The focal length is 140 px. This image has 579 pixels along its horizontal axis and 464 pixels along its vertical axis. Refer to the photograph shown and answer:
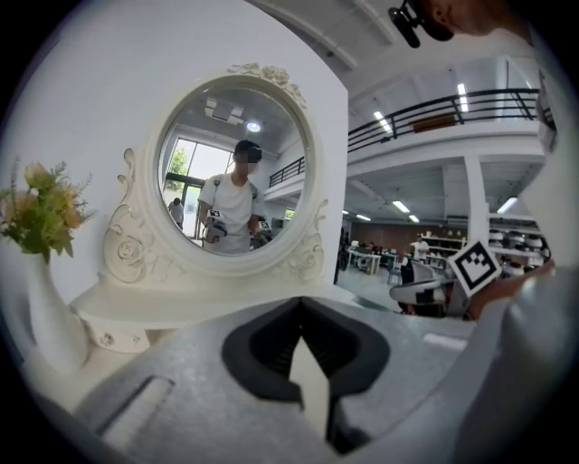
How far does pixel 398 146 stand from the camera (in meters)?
1.762

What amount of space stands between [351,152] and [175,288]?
3282 mm

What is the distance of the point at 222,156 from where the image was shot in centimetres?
32.8

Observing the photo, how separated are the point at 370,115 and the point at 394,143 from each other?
3.215m

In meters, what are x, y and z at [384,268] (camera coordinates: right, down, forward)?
(3.828, 1.653, 5.127)

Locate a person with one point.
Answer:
(232, 204)

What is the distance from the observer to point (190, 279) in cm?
28.0

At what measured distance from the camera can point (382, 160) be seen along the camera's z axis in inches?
81.87

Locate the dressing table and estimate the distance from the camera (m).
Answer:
(180, 303), 0.231 m

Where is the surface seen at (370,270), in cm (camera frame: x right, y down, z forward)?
(294.2, 158.6, 485.2)

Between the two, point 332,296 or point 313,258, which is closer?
point 332,296

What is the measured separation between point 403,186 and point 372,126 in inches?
67.47

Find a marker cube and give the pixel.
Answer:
(475,265)

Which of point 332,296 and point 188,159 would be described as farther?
point 332,296

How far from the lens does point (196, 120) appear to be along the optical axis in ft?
0.869

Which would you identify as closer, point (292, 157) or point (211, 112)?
point (211, 112)

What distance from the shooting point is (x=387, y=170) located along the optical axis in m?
2.112

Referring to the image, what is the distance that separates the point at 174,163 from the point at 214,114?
184mm

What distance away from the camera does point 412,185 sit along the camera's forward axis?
277.1cm

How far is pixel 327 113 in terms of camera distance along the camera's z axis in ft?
1.678
